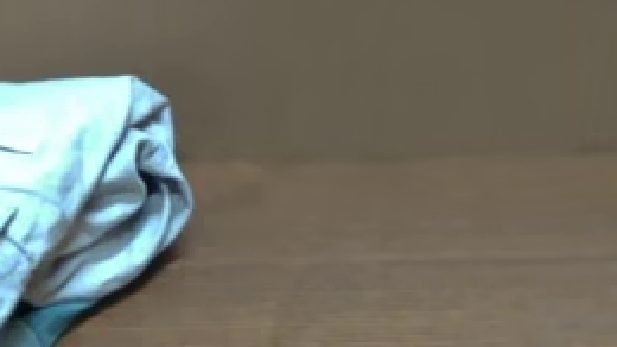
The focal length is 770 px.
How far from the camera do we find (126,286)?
0.457 metres

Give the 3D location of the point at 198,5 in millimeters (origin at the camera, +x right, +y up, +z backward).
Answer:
(-80, 118, -563)

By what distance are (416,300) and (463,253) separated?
62mm

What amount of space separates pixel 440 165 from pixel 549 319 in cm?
20.9

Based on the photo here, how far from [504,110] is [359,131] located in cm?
11.0

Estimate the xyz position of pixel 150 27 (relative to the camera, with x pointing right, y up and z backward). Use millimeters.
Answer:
(-116, 105, -571)

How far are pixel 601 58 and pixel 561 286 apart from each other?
0.214 metres

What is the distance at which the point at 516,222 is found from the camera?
1.706 ft

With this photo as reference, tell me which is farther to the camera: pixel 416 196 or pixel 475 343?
pixel 416 196

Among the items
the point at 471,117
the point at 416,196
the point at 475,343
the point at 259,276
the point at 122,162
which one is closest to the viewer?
the point at 475,343

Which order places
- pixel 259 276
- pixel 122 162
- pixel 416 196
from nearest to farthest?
pixel 122 162 < pixel 259 276 < pixel 416 196

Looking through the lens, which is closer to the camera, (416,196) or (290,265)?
(290,265)

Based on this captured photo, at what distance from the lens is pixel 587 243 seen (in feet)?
1.610

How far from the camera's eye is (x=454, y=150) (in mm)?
620

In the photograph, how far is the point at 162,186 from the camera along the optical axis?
46.4 centimetres

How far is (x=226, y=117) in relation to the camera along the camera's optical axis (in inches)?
23.88

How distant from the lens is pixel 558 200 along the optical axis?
544mm

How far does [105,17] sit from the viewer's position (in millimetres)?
566

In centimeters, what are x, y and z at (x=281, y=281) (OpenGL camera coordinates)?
(-1.7, -6.5, -45.8)

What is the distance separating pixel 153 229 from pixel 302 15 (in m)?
0.202

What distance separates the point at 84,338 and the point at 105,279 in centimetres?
3.6

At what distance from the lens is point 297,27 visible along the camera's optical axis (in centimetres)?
57.2
